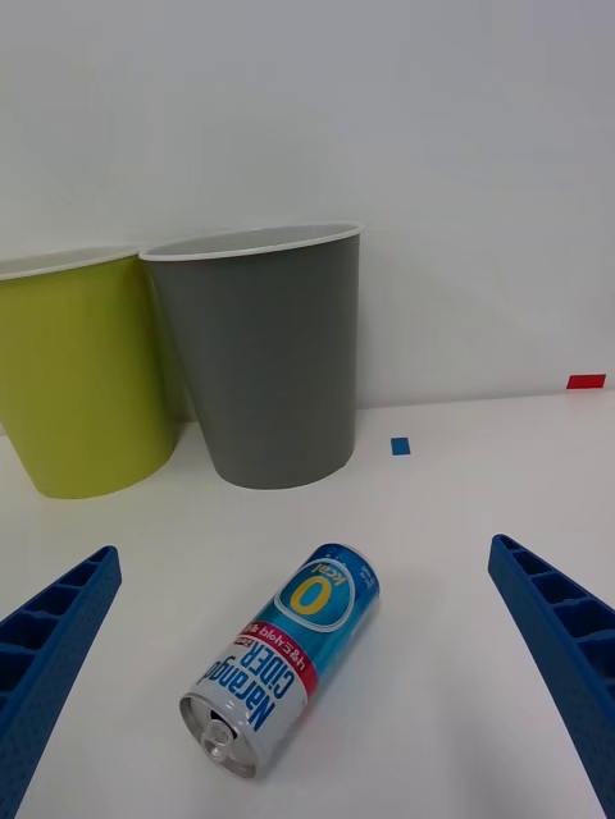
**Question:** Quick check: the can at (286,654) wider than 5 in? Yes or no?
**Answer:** no

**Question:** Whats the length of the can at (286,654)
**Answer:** Maybe 5.5 in.

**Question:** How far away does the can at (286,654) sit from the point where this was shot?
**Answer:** It's 10.5 in away.

